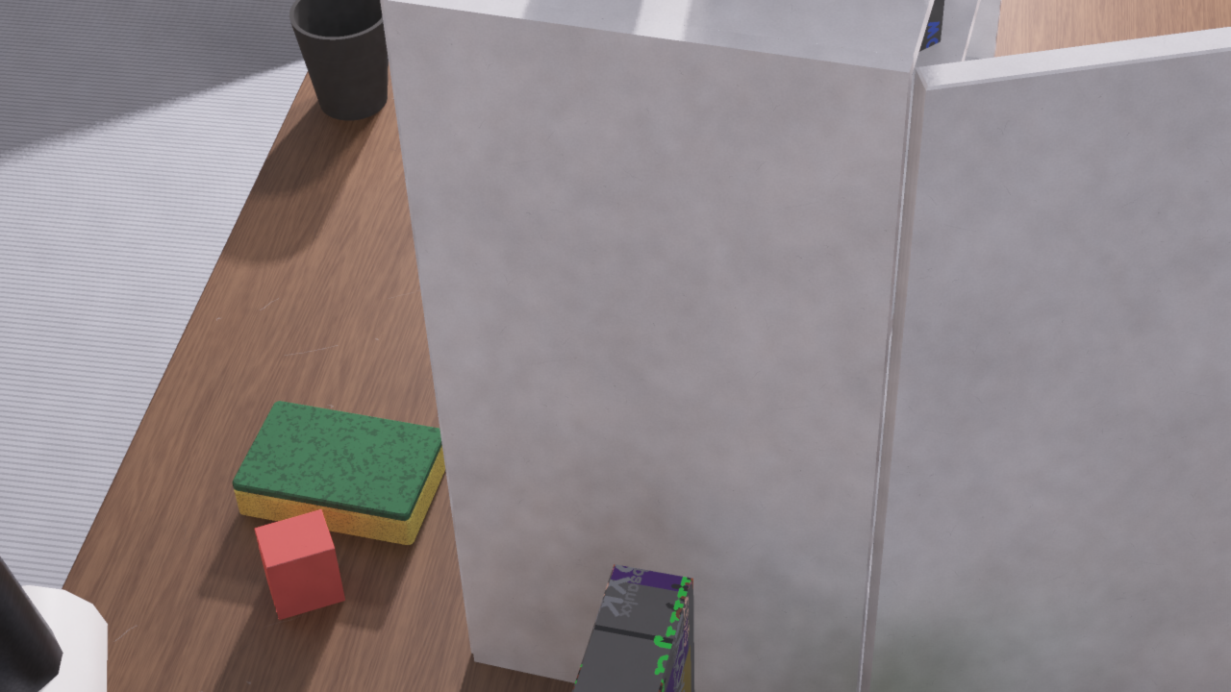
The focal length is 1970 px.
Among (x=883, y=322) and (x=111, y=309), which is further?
(x=111, y=309)

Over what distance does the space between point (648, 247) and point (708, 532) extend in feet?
0.574

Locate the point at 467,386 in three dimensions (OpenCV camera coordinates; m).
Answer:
(-0.068, 0.019, 0.903)

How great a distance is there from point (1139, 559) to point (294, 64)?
6.610ft

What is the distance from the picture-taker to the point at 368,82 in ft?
4.518

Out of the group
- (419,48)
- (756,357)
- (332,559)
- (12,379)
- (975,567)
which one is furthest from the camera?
(12,379)

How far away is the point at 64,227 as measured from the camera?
99.03 inches

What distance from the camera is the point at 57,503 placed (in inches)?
85.66

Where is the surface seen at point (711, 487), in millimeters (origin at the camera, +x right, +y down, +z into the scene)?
(44, 65, 903)

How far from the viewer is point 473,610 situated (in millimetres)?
1022

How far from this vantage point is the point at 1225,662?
998mm

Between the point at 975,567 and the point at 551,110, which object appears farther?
the point at 975,567

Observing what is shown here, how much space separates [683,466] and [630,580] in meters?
0.064

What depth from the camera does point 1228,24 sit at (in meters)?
1.446

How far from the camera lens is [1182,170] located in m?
0.758

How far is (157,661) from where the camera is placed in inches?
41.78

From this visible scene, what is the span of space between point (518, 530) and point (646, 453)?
3.90 inches
